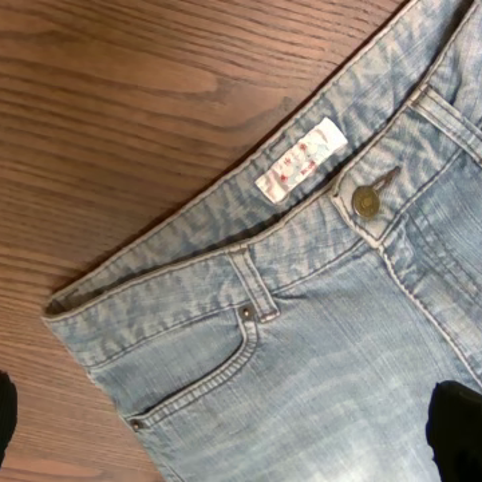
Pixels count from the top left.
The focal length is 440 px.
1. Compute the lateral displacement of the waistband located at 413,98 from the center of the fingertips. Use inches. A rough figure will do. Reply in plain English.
The left/right displacement of the waistband located at 413,98 relative to the tool tip is 4 in right.
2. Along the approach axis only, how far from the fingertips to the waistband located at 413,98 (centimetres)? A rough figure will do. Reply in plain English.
The waistband located at 413,98 lies ahead of the gripper tips, along the gripper axis, by 17 cm.
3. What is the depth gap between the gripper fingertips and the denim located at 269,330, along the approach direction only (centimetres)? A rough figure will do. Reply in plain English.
The along-axis distance from the fingertips to the denim located at 269,330 works out to 15 cm.
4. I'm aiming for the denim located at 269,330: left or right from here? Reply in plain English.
To center on the denim located at 269,330, the arm must translate right.
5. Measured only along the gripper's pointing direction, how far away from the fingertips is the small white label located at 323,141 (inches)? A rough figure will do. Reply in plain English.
The gripper's remaining advance to be level with the small white label located at 323,141 is 6 in.
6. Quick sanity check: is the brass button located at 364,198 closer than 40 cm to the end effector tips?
yes
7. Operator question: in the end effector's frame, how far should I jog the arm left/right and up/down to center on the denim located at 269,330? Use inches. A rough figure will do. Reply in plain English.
The in-plane displacement from the gripper axis to the denim located at 269,330 amounts to 1 in right and 4 in down.
